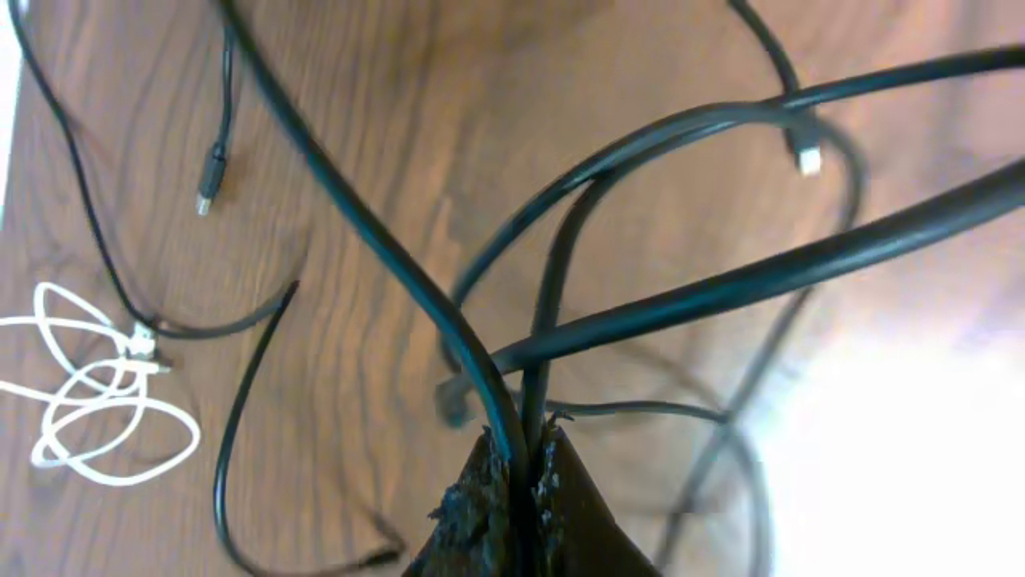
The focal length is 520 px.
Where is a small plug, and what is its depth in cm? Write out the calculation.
Position in the image: (215, 162)
Edge pixels: (203, 214), (221, 143)
Size in pixels = √((221 − 203)² + (214 − 143)²) = 73 px
Physical size ≈ 4.6 cm
Depth = focal length × physical size ÷ size in pixels = 520 × 4.6 ÷ 73 = 32.8 cm
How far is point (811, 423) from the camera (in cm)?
24.0
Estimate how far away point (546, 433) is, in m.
0.088
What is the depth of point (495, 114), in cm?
26.9
